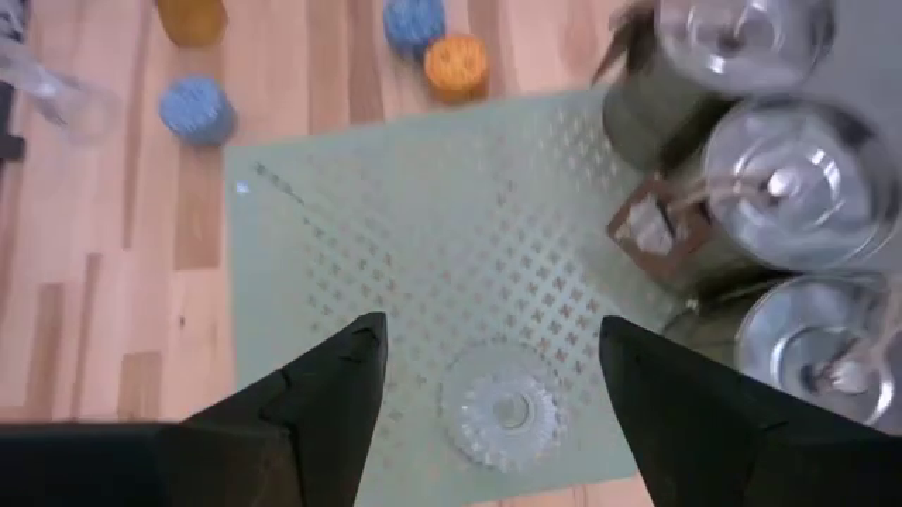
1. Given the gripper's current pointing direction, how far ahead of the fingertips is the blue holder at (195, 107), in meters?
0.359 m
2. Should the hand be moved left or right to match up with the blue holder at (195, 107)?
left
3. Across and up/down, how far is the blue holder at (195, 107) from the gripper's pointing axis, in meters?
left 0.258 m, up 0.037 m
